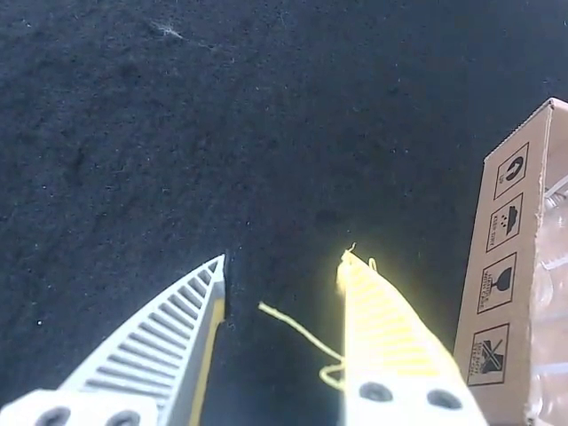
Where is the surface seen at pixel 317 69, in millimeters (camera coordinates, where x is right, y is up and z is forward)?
(28, 86, 252)

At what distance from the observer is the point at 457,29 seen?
0.293 meters

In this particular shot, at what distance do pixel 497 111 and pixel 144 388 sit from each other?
10.57 inches

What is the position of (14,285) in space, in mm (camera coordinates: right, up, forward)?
(-107, -32, 168)

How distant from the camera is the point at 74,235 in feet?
0.595

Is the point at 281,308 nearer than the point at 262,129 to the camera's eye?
Yes

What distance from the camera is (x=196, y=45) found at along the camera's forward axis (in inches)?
9.62

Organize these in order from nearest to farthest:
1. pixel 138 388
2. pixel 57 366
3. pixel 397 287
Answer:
pixel 138 388 < pixel 57 366 < pixel 397 287

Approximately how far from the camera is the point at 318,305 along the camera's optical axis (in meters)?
0.185

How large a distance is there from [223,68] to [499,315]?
0.626 feet

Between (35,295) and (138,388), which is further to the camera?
(35,295)

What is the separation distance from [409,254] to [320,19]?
0.170m

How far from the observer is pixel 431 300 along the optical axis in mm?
196

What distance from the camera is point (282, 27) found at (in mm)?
264

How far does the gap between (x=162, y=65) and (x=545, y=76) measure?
0.263 m

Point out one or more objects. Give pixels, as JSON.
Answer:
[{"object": "frayed yellow thread", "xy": [297, 329]}]

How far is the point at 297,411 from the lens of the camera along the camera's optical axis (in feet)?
0.537

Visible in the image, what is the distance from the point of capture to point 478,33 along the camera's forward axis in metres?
0.296
